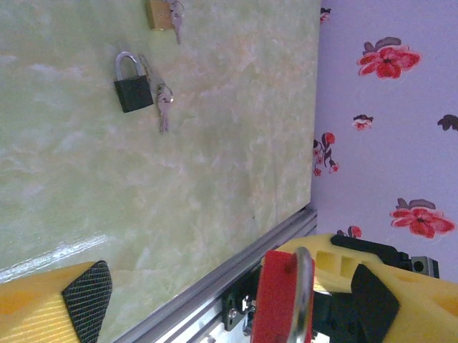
**Question:** Tell me the distance between the black padlock at pixel <132, 89> and the brass padlock at pixel <162, 13>. [millimetres]
**Answer:** Approx. 85 millimetres.

**Question:** Is the black padlock at pixel <132, 89> small enough across to fit a 62 millimetres opening? (Y/N)
**Answer:** Y.

**Question:** Need depth of the brass padlock at pixel <162, 13> from the camera. [millimetres]
**Answer:** Approx. 272 millimetres.

**Question:** Along its longest axis, how long is the black padlock at pixel <132, 89>? [millimetres]
**Answer:** Approx. 50 millimetres.

